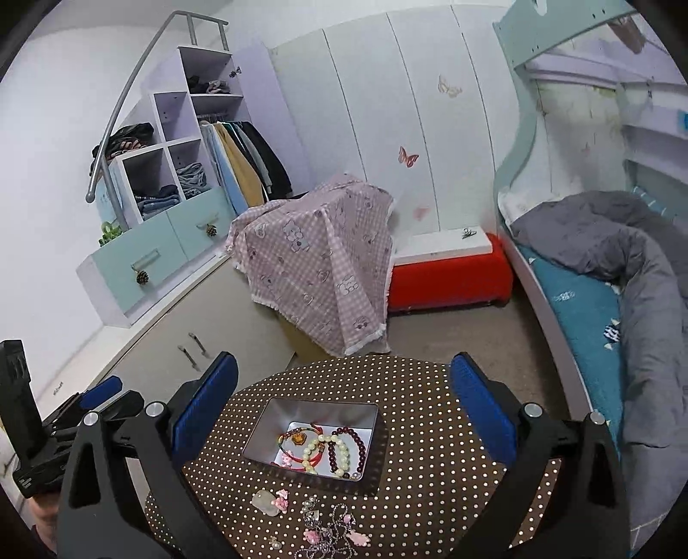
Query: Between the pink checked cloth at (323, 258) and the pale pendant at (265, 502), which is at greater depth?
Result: The pink checked cloth, I'd say.
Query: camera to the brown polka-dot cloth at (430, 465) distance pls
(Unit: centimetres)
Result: Roughly 23.3cm from the viewpoint.
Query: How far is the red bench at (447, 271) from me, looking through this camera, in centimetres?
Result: That's 132.4cm.
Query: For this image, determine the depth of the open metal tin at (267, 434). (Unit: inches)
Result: Somewhere near 11.1in.
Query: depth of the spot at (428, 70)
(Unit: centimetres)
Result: I'd say 108.0cm.
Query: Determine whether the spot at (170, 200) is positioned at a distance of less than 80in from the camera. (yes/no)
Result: Yes.
